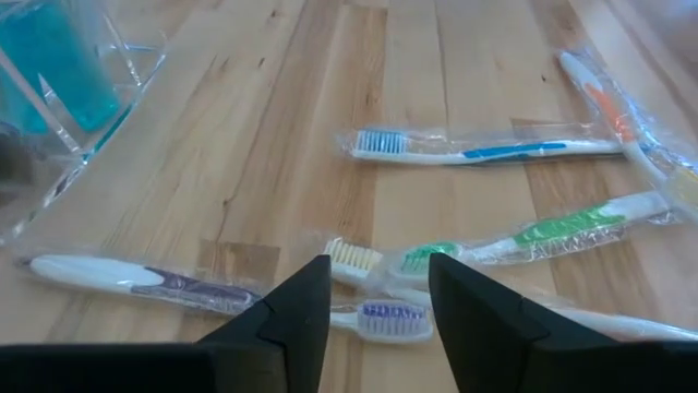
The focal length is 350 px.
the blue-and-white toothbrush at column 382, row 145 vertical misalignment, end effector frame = 0.6in up.
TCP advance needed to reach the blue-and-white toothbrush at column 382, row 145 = 4.0in.
